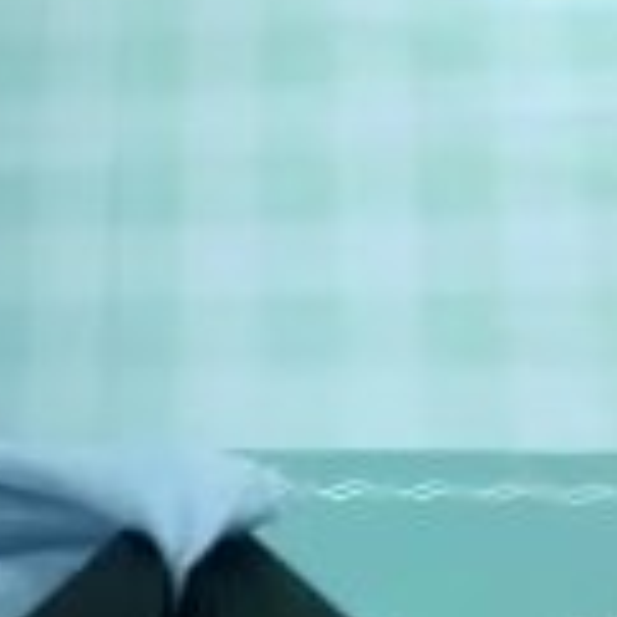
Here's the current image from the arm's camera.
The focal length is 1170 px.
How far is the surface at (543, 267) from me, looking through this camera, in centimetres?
57.4 centimetres or so.

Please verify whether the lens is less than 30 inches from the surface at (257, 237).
Yes

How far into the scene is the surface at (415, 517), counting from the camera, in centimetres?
Close to 53.5 centimetres.

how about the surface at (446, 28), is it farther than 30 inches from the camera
No

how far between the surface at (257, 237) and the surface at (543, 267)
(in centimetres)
I get 13.8 centimetres.

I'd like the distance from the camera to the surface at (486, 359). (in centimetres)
It's 55.9 centimetres away.

